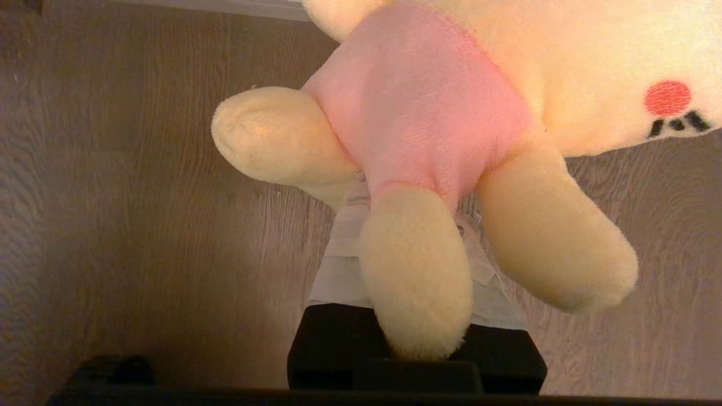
Question: What depth would a depth sensor at the camera report for the surface at x=186, y=124?
Answer: 54.9 centimeters.

Question: At what distance from the camera does the surface at x=130, y=177 appear?
Answer: 55.1 centimeters.

Question: Depth to the surface at x=641, y=321, please.
Answer: 59.9 centimeters.

Question: Camera distance of the surface at x=285, y=30?
Answer: 54.4 centimeters.

Question: Work out how far the surface at x=47, y=53 is from the camera's viewpoint.
Answer: 53.5 centimeters.

